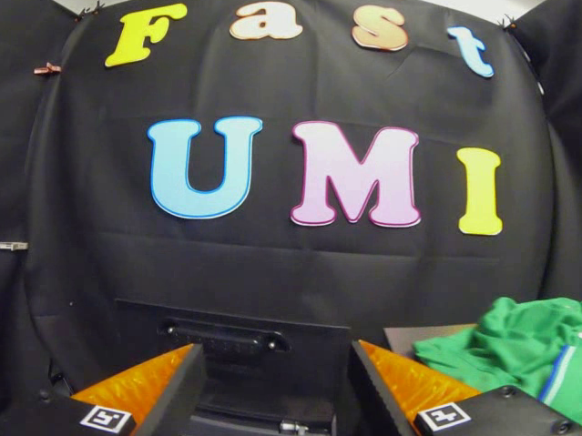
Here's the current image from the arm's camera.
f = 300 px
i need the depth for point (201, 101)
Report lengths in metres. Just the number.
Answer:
0.763
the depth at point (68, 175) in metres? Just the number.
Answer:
0.738
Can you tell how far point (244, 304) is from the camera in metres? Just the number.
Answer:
0.727
